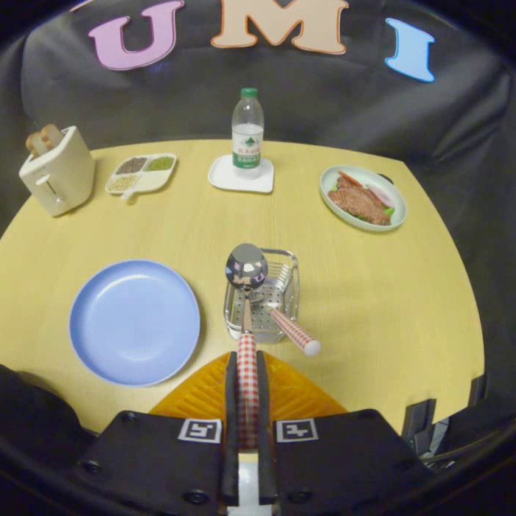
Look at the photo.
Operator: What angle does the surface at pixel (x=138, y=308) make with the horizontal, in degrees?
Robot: 4 deg.
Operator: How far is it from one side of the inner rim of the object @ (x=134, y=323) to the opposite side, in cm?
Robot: 20cm.
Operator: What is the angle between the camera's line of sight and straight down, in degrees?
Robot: 32 deg.
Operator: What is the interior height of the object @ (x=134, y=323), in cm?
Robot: 2cm.
